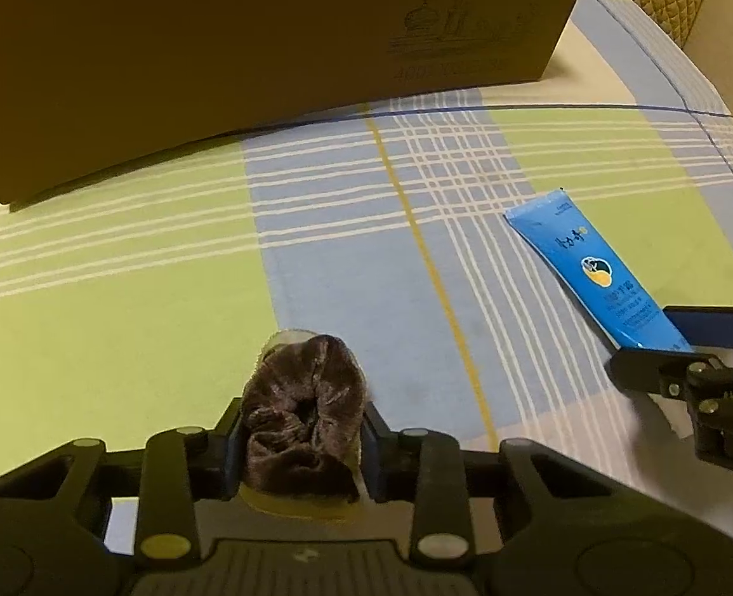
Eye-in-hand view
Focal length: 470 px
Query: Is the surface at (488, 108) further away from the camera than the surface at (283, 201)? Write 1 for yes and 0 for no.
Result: 1
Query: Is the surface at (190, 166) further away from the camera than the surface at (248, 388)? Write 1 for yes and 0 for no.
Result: 1
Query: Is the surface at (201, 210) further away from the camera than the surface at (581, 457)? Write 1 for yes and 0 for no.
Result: 1
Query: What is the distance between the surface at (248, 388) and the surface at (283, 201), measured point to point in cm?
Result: 10.8 centimeters
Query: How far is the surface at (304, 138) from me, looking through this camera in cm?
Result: 23.6 centimeters
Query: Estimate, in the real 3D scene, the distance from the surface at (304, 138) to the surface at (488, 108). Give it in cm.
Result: 11.6 centimeters
